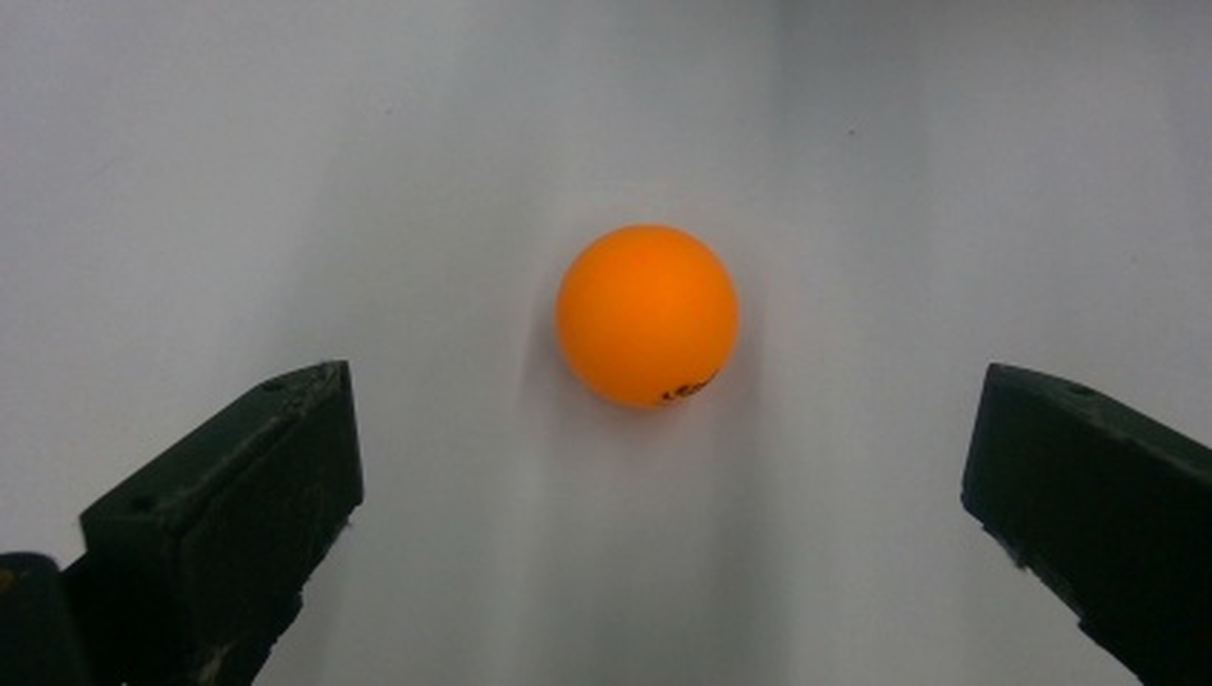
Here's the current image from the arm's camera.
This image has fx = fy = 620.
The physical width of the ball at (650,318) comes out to 0.039 meters.
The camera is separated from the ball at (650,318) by 0.123 meters.
